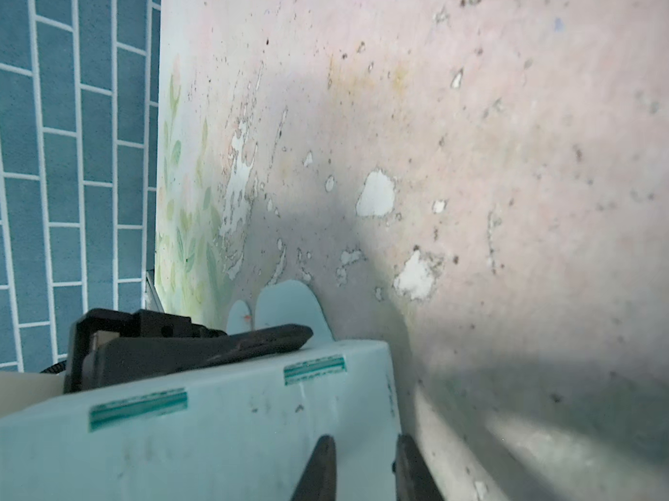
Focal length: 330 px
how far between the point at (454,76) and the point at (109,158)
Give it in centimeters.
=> 58.8 centimeters.
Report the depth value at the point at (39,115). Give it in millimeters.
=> 486 millimeters.
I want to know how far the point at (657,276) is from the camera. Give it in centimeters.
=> 6.1 centimeters.
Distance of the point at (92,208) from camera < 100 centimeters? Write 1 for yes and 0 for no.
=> 1
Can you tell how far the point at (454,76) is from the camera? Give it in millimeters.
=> 100 millimeters.
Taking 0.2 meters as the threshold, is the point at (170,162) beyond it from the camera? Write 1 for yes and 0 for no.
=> 1
